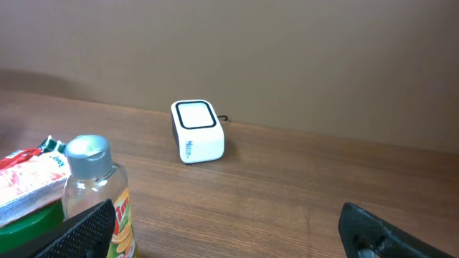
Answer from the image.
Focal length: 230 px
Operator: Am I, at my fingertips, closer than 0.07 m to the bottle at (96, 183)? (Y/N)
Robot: N.
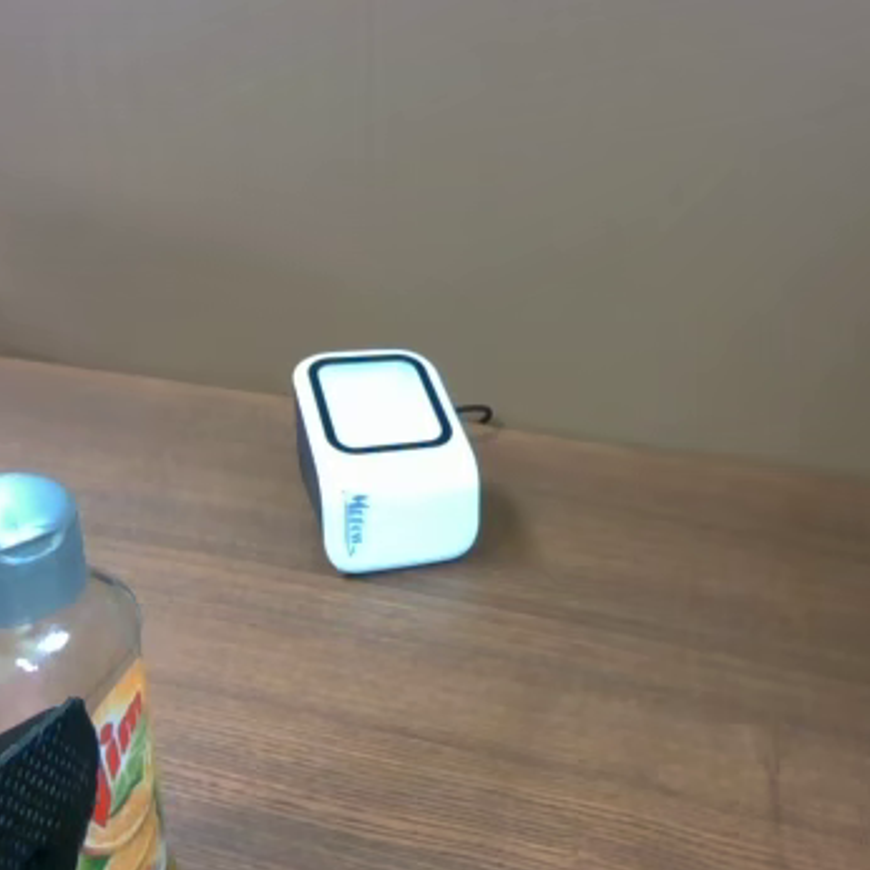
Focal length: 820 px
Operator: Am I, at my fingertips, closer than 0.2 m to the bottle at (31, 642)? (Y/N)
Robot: Y.
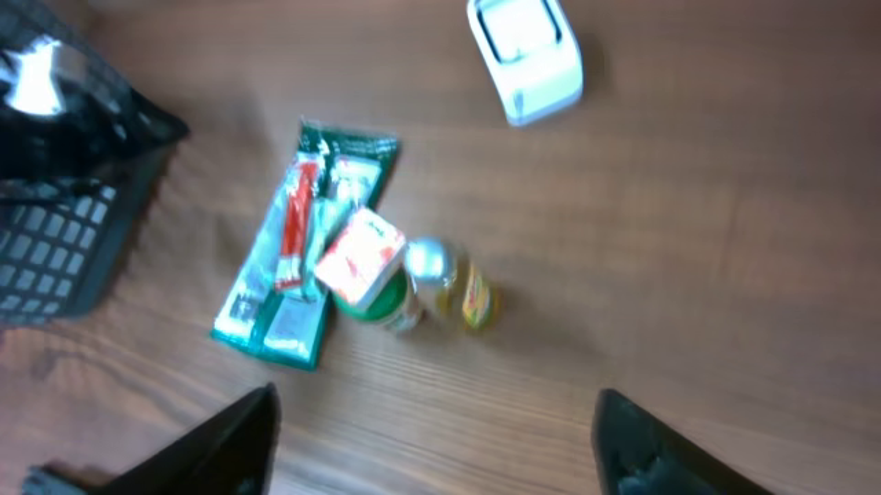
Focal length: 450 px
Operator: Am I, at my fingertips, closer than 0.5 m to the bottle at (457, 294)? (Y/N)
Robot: Y.
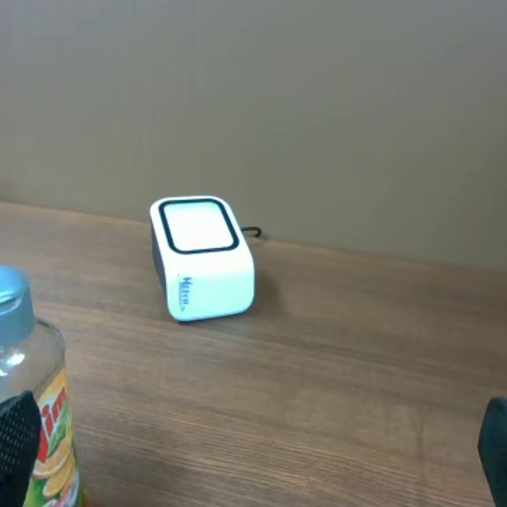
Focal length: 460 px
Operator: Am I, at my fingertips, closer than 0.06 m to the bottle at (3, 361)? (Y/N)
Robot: N.
